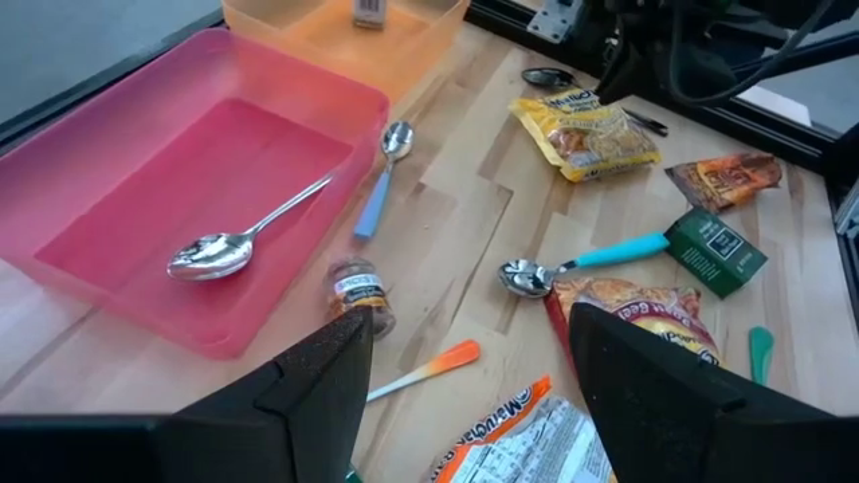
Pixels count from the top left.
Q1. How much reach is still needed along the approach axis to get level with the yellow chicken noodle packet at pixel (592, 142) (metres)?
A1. Looks like 0.370 m.

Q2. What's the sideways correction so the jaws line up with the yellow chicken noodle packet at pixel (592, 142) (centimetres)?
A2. It's 15.6 cm right.

